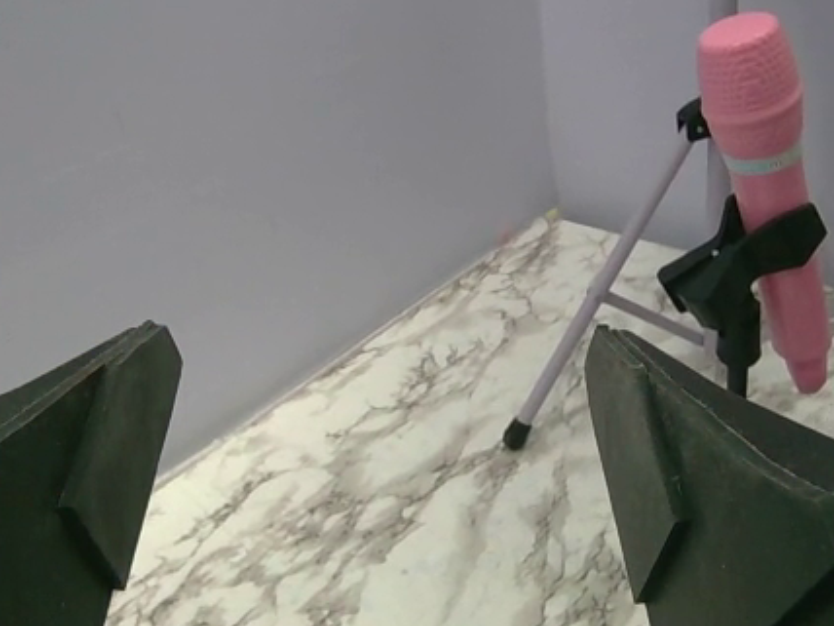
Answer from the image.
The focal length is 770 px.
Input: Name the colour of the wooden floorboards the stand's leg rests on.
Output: It's not wooden floorboards; it's a white and grey marble-patterned surface.
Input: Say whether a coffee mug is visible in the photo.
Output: No, there's no coffee mug.
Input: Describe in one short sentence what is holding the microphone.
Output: The microphone is in a black clip on a stand.
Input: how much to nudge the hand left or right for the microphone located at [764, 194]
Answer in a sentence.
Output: The side offset from the fingertips to the microphone located at [764, 194] works out to 182mm to the right.
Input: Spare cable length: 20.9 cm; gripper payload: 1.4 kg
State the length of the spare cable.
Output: The spare cable is 20.9 cm long.
